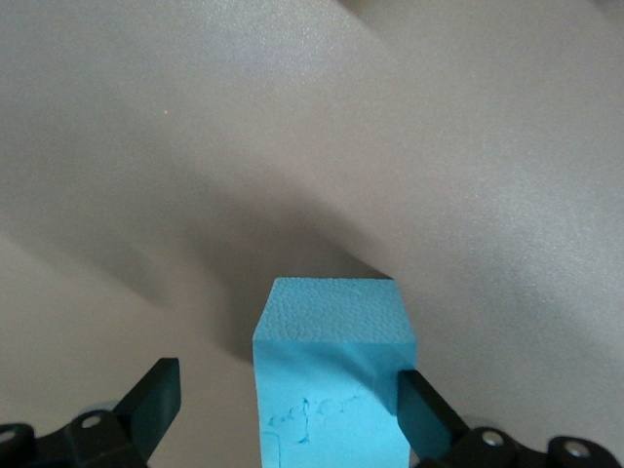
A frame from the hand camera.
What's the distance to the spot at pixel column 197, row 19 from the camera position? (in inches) 6.3
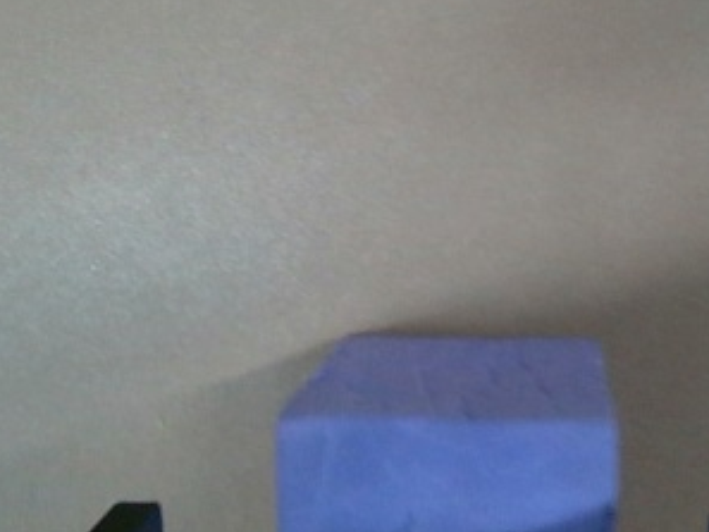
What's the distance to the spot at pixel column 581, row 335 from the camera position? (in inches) 8.4
